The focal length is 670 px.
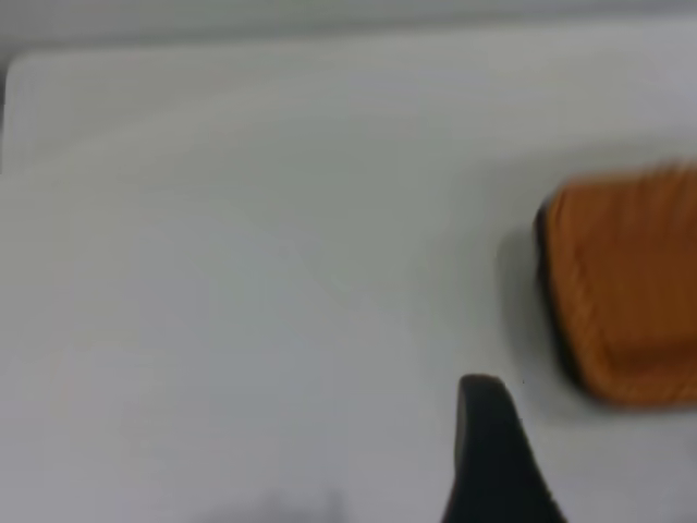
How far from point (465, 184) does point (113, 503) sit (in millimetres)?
452

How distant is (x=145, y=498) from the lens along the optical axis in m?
0.58

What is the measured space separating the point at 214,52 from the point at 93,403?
0.39m

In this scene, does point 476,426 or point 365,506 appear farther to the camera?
point 365,506

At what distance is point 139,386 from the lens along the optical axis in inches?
24.20

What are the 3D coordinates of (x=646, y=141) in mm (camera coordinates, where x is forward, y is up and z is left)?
(728, 139, -314)

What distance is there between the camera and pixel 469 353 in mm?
637

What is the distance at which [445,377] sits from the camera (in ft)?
2.06

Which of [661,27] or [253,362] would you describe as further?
[661,27]

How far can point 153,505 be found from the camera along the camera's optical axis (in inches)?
22.89

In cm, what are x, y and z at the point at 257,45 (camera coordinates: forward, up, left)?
(75.0, 25.1, 11.0)

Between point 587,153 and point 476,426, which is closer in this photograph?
point 476,426

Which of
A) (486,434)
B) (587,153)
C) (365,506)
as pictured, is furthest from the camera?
(587,153)

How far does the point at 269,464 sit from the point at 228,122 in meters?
0.36

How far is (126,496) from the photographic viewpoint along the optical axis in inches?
22.95

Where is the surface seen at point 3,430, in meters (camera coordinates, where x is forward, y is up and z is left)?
(0.597, -0.143, 0.312)

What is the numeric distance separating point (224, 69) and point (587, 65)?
1.331 ft

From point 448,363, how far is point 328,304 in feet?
0.42

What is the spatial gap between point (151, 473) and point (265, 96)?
1.314 feet

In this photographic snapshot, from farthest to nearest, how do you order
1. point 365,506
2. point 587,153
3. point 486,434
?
point 587,153 → point 365,506 → point 486,434

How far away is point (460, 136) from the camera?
2.366 feet

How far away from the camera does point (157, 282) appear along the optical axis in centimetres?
64.9

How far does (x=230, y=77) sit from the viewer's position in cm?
73.3
